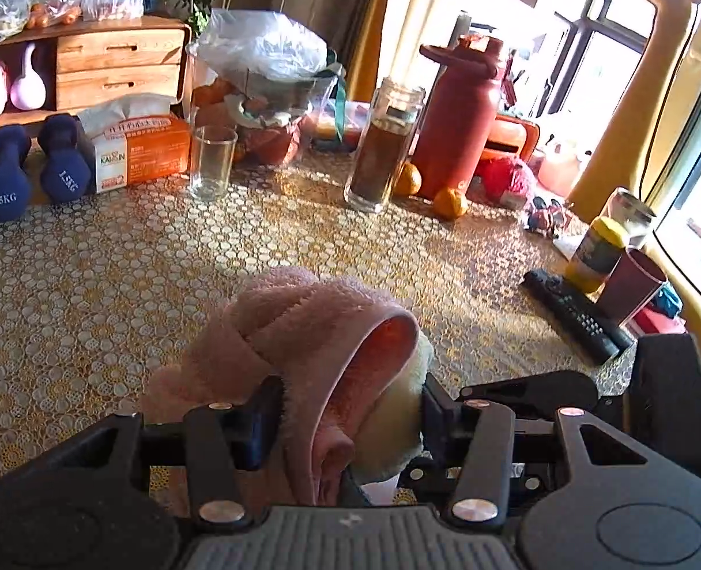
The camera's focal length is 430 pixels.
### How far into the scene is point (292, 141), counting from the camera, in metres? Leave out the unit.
0.580

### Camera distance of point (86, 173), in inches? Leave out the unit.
16.3

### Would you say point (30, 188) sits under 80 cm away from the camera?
Yes.

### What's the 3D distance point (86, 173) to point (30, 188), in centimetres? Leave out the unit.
7.1

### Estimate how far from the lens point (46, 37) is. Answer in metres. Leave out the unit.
1.017

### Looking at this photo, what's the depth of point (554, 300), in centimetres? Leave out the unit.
50.9

